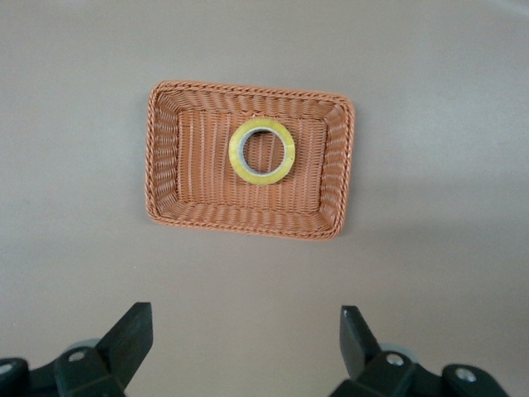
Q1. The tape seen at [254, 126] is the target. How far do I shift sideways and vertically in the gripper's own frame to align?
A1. 1.2 centimeters left, 15.7 centimeters up.

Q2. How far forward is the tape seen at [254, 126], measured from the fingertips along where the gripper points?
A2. 39.6 centimeters forward.

